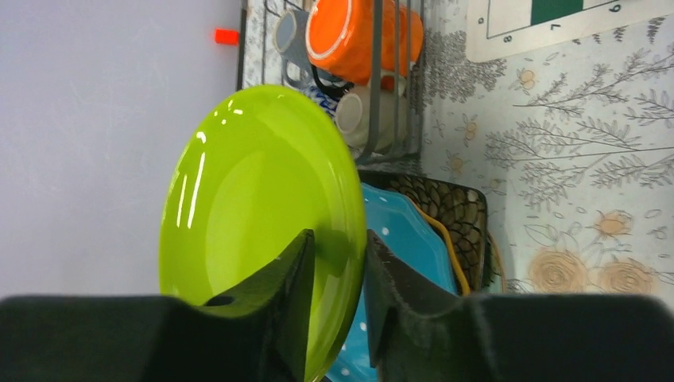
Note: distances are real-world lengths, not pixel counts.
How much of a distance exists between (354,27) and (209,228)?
206mm

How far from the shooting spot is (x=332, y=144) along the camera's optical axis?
13.4 cm

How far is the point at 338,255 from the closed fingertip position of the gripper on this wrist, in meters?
0.017

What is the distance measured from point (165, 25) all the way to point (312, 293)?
2.558 feet

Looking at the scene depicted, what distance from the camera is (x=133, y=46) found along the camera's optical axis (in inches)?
26.64

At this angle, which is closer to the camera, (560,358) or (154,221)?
(560,358)

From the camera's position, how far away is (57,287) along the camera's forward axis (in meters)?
0.621

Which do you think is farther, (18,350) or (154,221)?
(154,221)

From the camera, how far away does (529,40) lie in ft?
0.937

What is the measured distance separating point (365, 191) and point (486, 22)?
192mm

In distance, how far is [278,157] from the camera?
0.172 metres

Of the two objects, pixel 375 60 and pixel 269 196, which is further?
pixel 375 60

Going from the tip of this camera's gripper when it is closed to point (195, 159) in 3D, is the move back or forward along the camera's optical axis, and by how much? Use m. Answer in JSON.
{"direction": "forward", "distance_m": 0.059}

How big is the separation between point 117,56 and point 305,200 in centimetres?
70.7

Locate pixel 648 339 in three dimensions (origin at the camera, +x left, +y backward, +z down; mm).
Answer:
(-28, -31, 13)

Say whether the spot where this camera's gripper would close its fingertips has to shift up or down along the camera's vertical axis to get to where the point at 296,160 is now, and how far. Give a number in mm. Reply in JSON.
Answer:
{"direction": "up", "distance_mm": 34}

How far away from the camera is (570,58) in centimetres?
26.4

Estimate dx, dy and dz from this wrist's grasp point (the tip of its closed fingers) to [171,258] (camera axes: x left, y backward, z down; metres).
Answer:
(0.104, -0.062, 0.021)

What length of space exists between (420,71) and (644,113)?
20.0cm

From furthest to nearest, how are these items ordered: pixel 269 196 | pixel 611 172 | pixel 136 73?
pixel 136 73 → pixel 611 172 → pixel 269 196

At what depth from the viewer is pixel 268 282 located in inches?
3.40

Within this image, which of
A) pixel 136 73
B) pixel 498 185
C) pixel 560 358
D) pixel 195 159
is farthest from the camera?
pixel 136 73

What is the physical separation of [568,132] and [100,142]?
746mm

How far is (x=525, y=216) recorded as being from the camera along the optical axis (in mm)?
283

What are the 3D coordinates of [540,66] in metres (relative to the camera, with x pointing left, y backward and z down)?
(-0.164, -0.280, -0.106)

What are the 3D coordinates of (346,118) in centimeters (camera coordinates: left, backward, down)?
(-0.6, -34.1, -7.5)

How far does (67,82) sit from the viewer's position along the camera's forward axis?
614 mm
